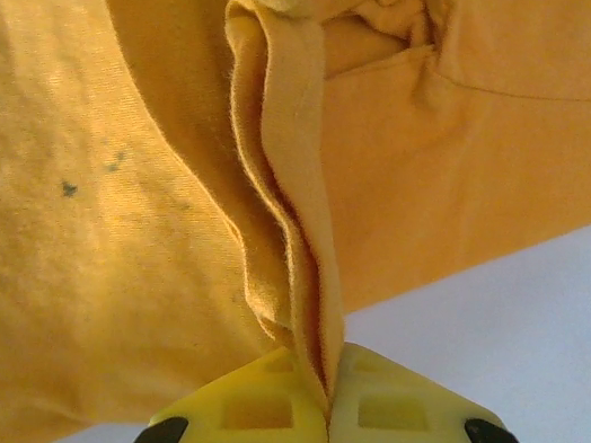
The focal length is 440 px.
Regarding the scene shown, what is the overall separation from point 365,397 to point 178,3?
105mm

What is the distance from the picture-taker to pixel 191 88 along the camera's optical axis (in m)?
0.120

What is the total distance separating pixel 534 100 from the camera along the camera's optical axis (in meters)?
0.175

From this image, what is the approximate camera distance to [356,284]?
171mm

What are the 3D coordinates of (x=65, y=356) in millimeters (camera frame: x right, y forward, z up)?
(-73, 145, -43)

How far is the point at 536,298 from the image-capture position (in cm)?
20.9

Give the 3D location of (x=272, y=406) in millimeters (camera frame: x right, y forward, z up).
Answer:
(-4, 73, -30)

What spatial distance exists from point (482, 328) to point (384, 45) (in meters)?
0.134

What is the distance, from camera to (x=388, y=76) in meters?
0.156

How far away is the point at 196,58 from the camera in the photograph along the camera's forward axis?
4.70 inches

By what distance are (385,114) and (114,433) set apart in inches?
5.88

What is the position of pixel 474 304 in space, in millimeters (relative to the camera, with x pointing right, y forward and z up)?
(82, 199, -38)

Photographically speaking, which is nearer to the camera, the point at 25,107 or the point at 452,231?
the point at 25,107

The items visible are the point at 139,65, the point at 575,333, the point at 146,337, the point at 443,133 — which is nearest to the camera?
the point at 139,65

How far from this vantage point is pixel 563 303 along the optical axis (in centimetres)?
21.5

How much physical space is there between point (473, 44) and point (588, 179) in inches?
3.50

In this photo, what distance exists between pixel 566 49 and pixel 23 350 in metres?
0.228

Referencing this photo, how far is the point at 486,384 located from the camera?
0.687 feet

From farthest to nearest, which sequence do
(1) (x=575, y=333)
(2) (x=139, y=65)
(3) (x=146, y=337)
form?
1. (1) (x=575, y=333)
2. (3) (x=146, y=337)
3. (2) (x=139, y=65)

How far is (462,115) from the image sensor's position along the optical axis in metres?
0.167

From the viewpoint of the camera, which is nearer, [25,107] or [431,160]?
[25,107]

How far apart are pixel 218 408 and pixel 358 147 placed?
0.366 feet

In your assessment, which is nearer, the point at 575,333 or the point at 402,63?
the point at 402,63
